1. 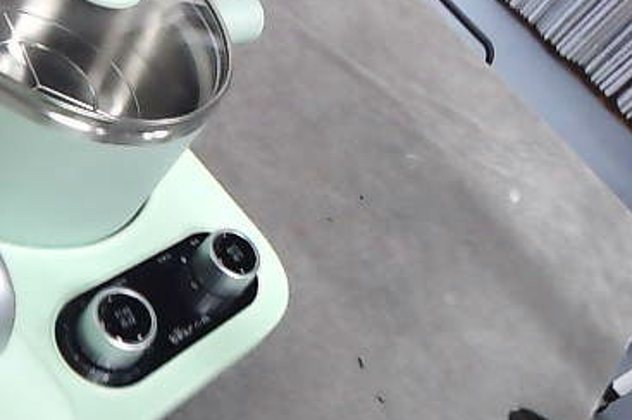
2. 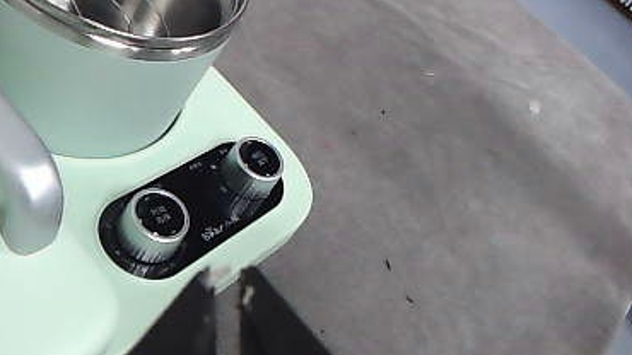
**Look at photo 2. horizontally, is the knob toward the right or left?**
Left.

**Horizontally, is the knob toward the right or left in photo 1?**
Left.

